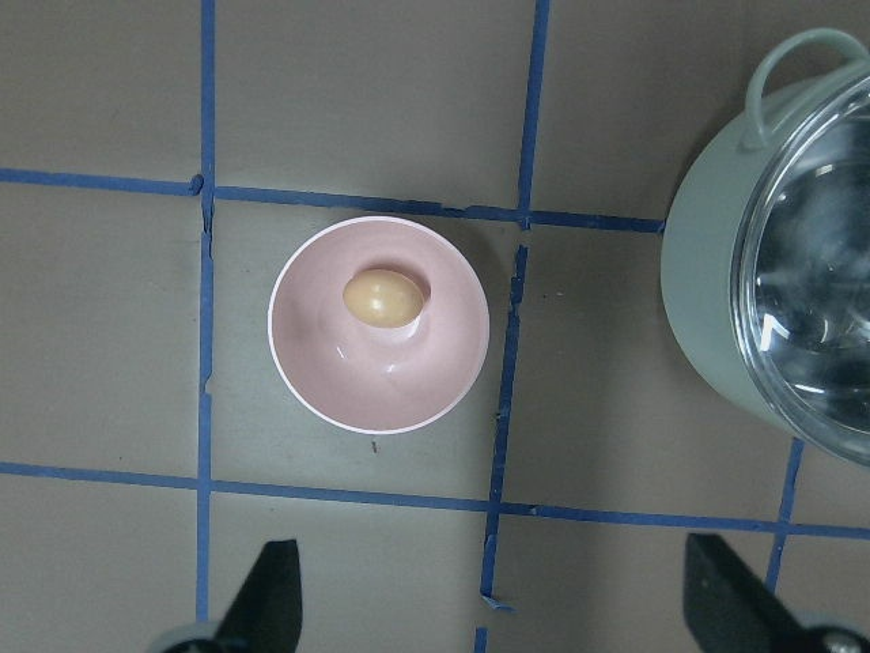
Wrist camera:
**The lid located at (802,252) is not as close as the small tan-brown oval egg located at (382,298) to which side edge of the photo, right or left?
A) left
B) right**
A

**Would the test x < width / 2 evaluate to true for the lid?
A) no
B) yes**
A

